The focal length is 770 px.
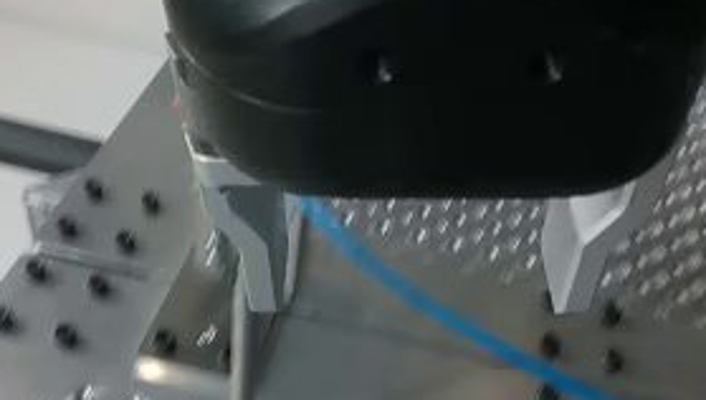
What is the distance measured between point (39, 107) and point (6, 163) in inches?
43.96

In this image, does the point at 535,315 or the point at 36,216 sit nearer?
the point at 535,315

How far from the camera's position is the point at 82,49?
66.01 inches

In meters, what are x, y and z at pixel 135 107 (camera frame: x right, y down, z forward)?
(-0.130, -0.055, 0.465)

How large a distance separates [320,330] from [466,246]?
0.328 ft

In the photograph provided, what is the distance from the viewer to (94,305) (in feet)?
1.151

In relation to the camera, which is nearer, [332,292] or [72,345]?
[72,345]

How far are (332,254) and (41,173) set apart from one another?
20.5 centimetres

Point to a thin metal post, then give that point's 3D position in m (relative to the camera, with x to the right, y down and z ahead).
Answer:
[244, 381], at (-0.038, 0.063, 0.264)

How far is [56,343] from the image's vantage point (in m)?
0.331

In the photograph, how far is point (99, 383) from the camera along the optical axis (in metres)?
0.321

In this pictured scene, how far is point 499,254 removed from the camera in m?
0.409

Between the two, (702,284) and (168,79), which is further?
(168,79)

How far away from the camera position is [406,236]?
0.410m

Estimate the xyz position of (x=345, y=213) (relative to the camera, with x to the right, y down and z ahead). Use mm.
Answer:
(-4, 8, 418)

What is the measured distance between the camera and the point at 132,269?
0.370 meters

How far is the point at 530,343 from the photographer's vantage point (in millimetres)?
365

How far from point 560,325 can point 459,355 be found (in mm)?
58
